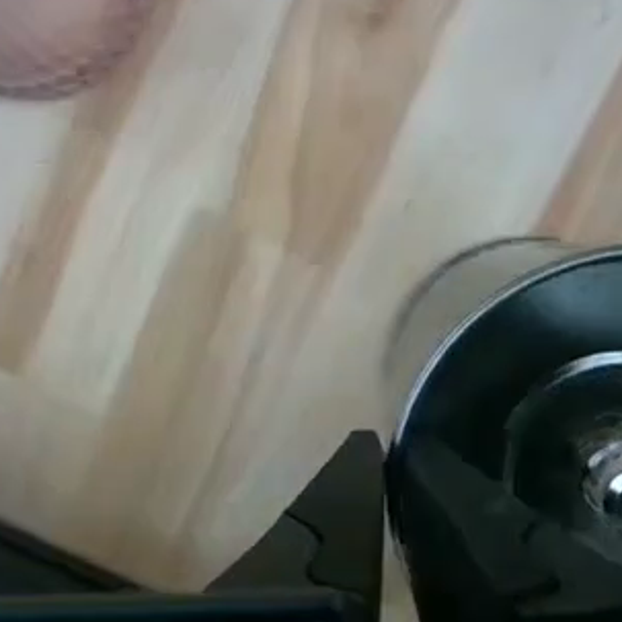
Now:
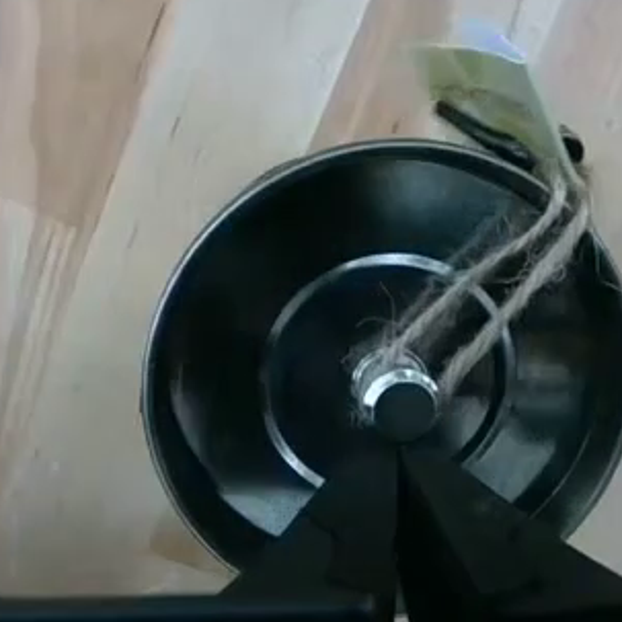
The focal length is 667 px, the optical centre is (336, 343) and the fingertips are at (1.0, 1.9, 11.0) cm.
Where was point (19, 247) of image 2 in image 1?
[265, 279]
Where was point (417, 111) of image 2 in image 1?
out of view
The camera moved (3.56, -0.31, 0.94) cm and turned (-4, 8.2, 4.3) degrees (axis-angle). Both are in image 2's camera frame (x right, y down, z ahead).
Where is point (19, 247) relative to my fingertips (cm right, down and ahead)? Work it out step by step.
Same point in image 1: (265, 279)
Lens distortion: small
Without the rotation = (265, 279) rotated by (4, -8.2, -4.3) degrees = (159, 239)
Shift in x = 159 - 19 = 140 px
Pixels from centre = 159 - 336 = -177 px
Depth = (focal length * move right - pixels from centre * move ahead) / shift = (667 * 3.56 - (-177) * 0.94) / 140 = (2374.52 - (-166.38)) / 140 = 2540.9 / 140 = 18.1 cm
Right of the camera = (x - centre x) * depth / focal length = (19 - 336) * 18.1 / 667 = -8.6 cm
Down from the camera = (y - centre y) * depth / focal length = (247 - 343) * 18.1 / 667 = -2.6 cm
From the fingertips = (right, down, depth) - fingertips = (-8.6, -2.6, 18.1) - (1.0, 1.9, 11.0) = (-9.6, -4.5, 7.1) cm
Would the fingertips close on that exact spot? no
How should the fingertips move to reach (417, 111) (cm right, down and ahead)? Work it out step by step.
Same point in image 1: out of view, so can't triangulate
Depth by eye ≈ 17.8 cm
Right of the camera = (x - centre x) * depth / focal length = (417 - 336) * 17.8 / 667 = 2.2 cm
Down from the camera = (y - centre y) * depth / focal length = (111 - 343) * 17.8 / 667 = -6.2 cm
From the fingertips = (right, down, depth) - fingertips = (2.2, -6.2, 17.8) - (1.0, 1.9, 11.0) = (1.2, -8.1, 6.8) cm
Would the fingertips close on that exact spot? no
